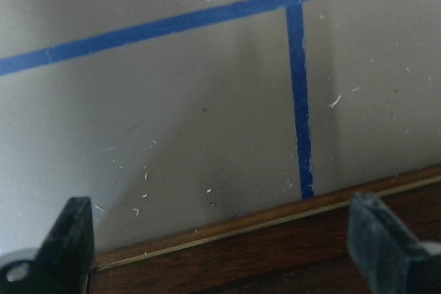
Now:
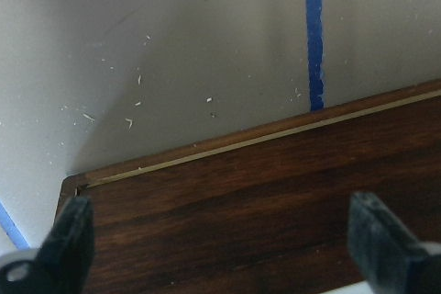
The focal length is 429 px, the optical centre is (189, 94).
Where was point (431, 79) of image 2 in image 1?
[410, 169]
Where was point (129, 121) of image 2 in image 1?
[136, 210]
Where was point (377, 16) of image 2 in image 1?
[358, 120]
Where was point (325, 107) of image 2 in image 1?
[315, 195]
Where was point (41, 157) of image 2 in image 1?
hidden
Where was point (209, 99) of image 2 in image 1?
[209, 190]
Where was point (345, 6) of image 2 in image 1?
[329, 113]
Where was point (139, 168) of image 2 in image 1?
[145, 253]
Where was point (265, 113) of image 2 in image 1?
[260, 201]
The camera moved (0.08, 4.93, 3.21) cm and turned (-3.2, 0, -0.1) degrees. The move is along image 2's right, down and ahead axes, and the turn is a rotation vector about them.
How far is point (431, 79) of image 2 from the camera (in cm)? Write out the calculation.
Same point in image 1: (410, 169)
Lens distortion: small
With the camera's turn undone = (410, 169) rotated by (3.2, 0, 0.1) degrees = (408, 145)
Disparity in y = 145 - 79 = 66 px
Pixels from centre = 145 - 94 = 51 px
Depth = (focal length * move down - pixels from centre * move ahead) / disparity = (429 * 4.93 - 51 * 3.21) / 66 = (2114.97 - 163.71) / 66 = 1951.26 / 66 = 29.6 cm
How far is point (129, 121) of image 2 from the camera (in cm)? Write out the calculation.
Same point in image 1: (136, 210)
Lens distortion: small
With the camera's turn undone = (136, 210) rotated by (3.2, 0, 0.1) degrees = (137, 185)
Disparity in y = 185 - 121 = 64 px
Pixels from centre = 185 - 94 = 91 px
Depth = (focal length * move down - pixels from centre * move ahead) / disparity = (429 * 4.93 - 91 * 3.21) / 64 = (2114.97 - 292.11) / 64 = 1822.86 / 64 = 28.5 cm
